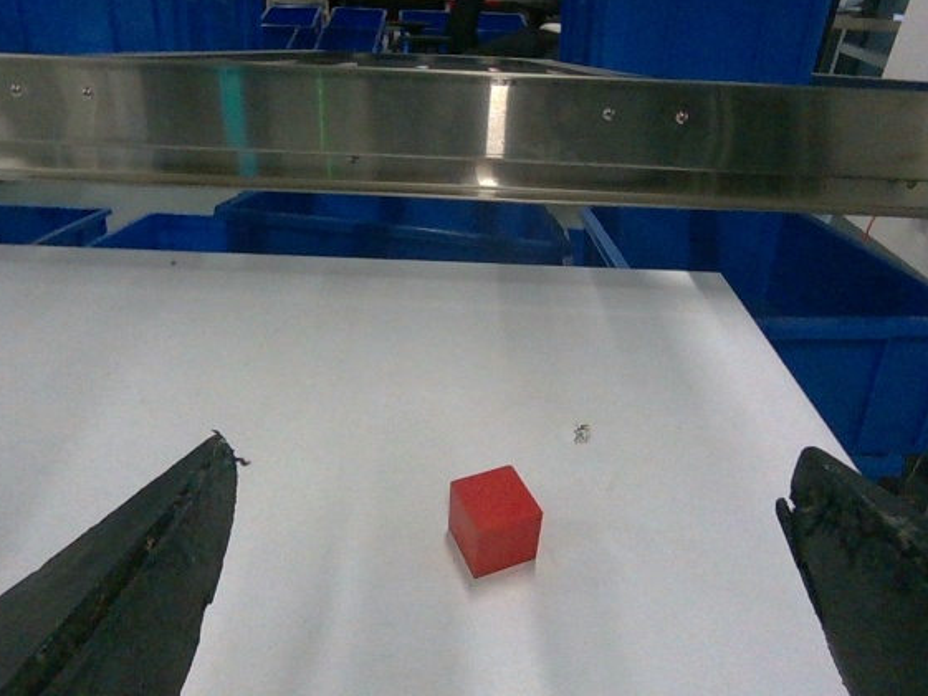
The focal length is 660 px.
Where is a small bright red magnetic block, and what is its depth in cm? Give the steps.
Pixel: (497, 519)
Endpoints: (480, 473), (510, 568)
Size in the image = √((510 − 480)² + (568 − 473)²) = 100 px
True size ≈ 4.8 cm
Distance = focal length × true size ÷ size in the image = 660 × 4.8 ÷ 100 = 31.7 cm
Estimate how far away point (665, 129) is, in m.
0.520
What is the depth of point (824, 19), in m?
0.915
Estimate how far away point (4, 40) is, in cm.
98.1
